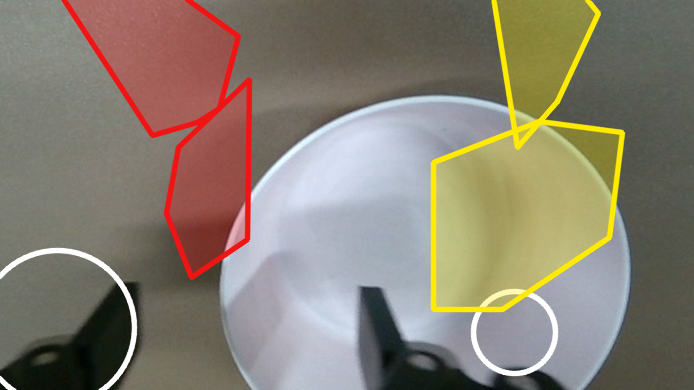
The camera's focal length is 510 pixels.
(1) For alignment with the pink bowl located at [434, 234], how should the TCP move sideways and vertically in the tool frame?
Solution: right: 6.7 cm, up: 2.3 cm
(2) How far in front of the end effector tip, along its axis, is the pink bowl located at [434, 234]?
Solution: ~2.5 cm
